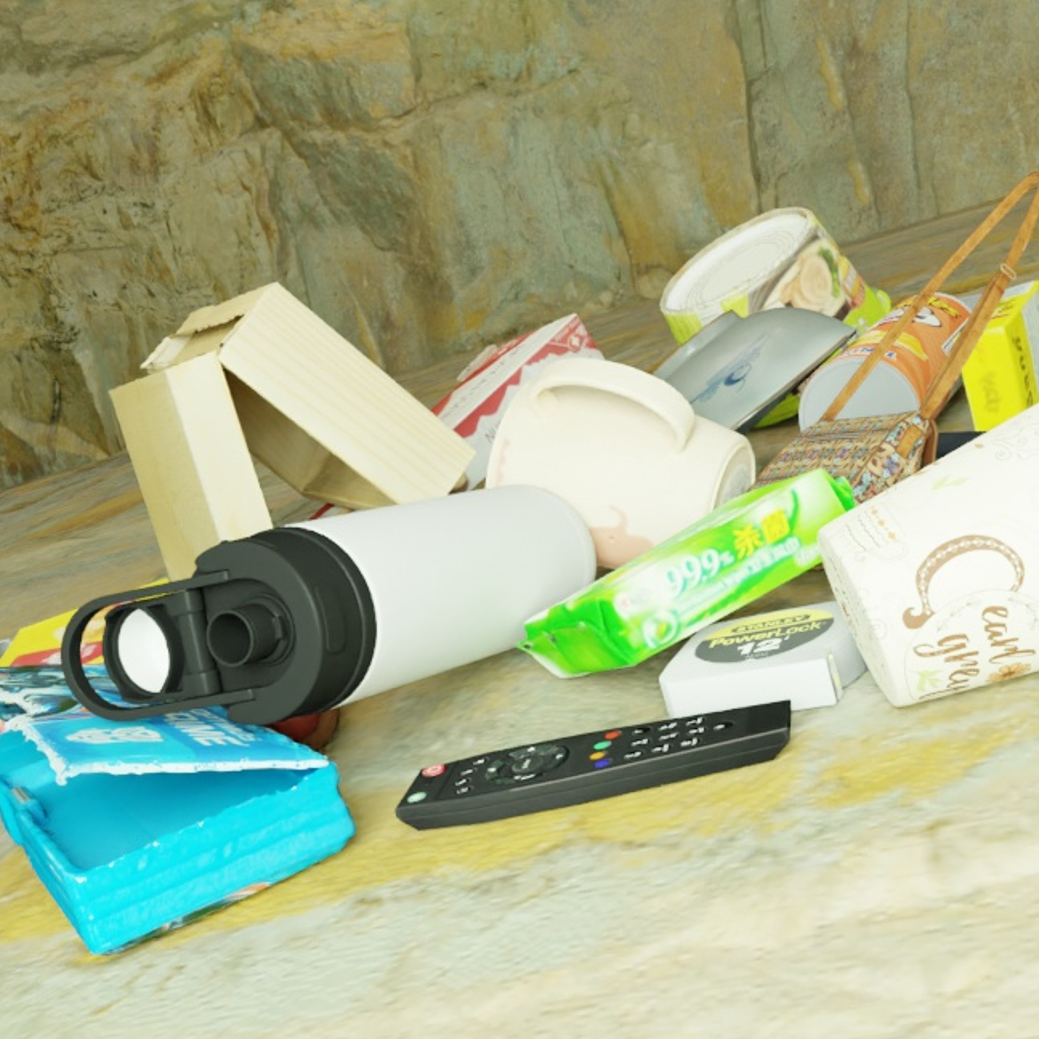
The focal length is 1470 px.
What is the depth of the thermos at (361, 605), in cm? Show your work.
Edge pixels: (65, 676), (594, 551)
True size parallel to the image plane: about 20.7 cm
Size in the image = sqrt((594 - 65)^2 + (676 - 551)^2) = 544 px
Depth = focal length * true size / size in the image = 1470 * 20.7 / 544 = 55.9 cm
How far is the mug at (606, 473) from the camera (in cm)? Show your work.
Edge pixels: (517, 388), (702, 517)
True size parallel to the image plane: about 10.1 cm
Size in the image = sqrt((702 - 517)^2 + (517 - 388)^2) = 226 px
Depth = focal length * true size / size in the image = 1470 * 10.1 / 226 = 65.7 cm
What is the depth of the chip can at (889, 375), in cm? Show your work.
Edge pixels: (800, 429), (959, 300)
True size parallel to the image plane: about 11.7 cm
Size in the image = sqrt((959 - 800)^2 + (429 - 300)^2) = 205 px
Depth = focal length * true size / size in the image = 1470 * 11.7 / 205 = 83.9 cm
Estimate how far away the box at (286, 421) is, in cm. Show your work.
Edge pixels: (157, 544), (468, 444)
True size parallel to the image plane: about 16.9 cm
Size in the image = sqrt((468 - 157)^2 + (544 - 444)^2) = 327 px
Depth = focal length * true size / size in the image = 1470 * 16.9 / 327 = 76.0 cm
